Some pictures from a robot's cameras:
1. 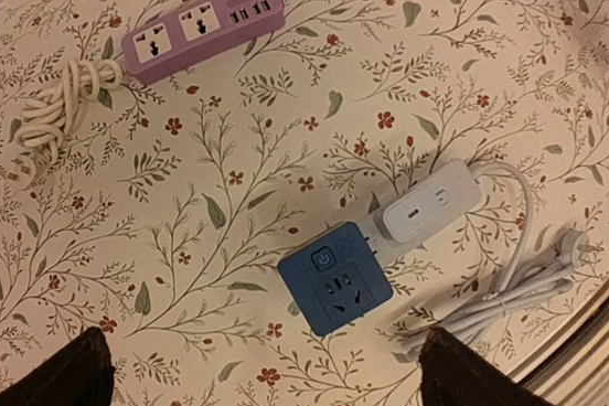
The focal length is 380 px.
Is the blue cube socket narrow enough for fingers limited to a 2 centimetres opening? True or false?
false
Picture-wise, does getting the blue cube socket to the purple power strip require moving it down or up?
up
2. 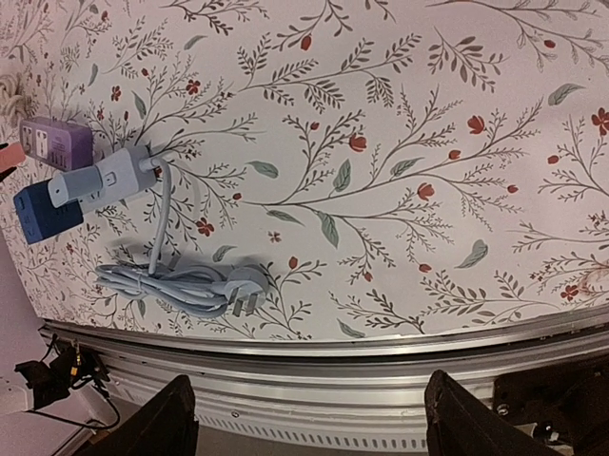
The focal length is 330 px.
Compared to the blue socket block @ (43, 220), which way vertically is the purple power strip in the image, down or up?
up
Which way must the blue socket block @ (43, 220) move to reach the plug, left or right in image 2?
right
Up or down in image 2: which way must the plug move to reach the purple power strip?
up
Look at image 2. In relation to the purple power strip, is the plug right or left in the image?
right
